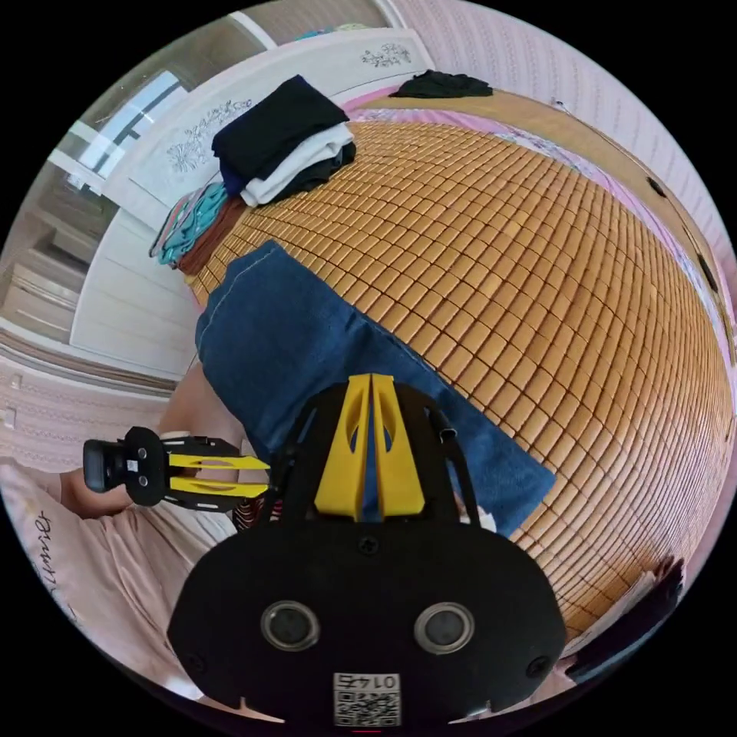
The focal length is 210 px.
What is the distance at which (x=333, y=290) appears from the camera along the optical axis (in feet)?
0.926

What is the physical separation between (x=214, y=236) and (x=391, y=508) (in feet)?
2.342

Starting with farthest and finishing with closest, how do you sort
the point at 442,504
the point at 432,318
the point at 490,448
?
the point at 432,318
the point at 490,448
the point at 442,504

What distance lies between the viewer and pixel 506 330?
0.230 m

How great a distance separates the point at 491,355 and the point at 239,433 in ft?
1.534

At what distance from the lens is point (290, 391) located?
0.271 meters

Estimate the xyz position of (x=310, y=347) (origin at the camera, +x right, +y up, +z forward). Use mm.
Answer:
(-78, 35, 274)

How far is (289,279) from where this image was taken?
29.4 cm

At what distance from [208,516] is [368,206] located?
622mm

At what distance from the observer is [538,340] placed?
21.6cm

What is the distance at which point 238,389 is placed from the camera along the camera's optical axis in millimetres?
285

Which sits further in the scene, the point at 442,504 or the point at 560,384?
the point at 560,384

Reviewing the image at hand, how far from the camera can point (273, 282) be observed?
0.298 meters

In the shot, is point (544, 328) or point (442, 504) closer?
point (442, 504)

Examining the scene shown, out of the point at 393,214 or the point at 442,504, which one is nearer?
the point at 442,504

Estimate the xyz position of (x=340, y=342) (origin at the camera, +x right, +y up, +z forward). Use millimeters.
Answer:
(-37, 39, 268)

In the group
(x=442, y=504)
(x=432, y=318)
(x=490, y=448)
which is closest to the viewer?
(x=442, y=504)

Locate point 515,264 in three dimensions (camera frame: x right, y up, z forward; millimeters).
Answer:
(210, 157, 243)

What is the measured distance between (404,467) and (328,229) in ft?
1.362

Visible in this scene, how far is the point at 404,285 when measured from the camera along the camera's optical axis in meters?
0.276

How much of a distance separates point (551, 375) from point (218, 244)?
0.798 meters

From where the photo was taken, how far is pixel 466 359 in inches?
9.36

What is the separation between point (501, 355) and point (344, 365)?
193 millimetres
